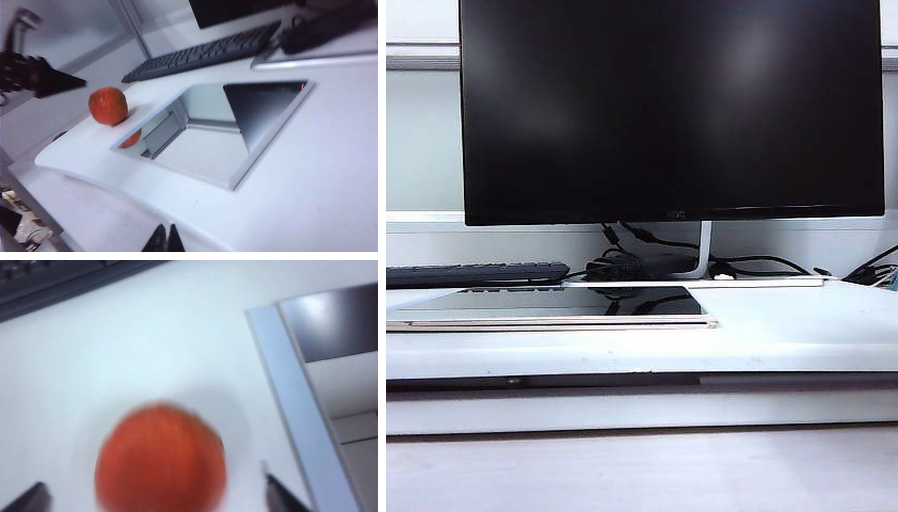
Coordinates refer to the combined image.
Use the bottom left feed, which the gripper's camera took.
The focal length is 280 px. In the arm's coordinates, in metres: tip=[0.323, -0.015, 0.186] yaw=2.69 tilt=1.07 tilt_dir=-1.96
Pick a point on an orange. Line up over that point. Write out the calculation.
Orange: at (161, 460)
Where the gripper would land: (172, 507)
Offset right in the picture ≈ -0.006 m
Offset up in the picture ≈ 0.019 m
Picture right, in the arm's axes = (cos(yaw), sin(yaw)) = (cos(2.69), sin(2.69)) = (-0.900, 0.436)
Picture up, in the arm's axes = (-sin(yaw), cos(yaw)) = (-0.436, -0.900)
Move = offset right · picture right + offset up · picture up = -0.006 · (-0.900, 0.436) + 0.019 · (-0.436, -0.900) = (-0.003, -0.020) m
New position = tip + move = (0.323, -0.015) + (-0.003, -0.020) = (0.320, -0.035) m
Length of the move = √((-0.003)² + (-0.020)²) = 0.02022 m
Lined up to begin with (within 0.02 m)? 0.02022 ≥ 0.02, so no
